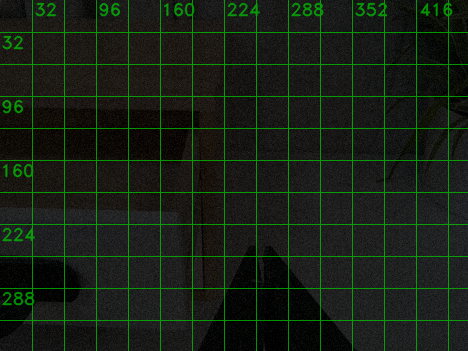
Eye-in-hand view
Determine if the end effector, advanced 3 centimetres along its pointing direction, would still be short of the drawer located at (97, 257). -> Yes
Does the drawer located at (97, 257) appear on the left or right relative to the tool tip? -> left
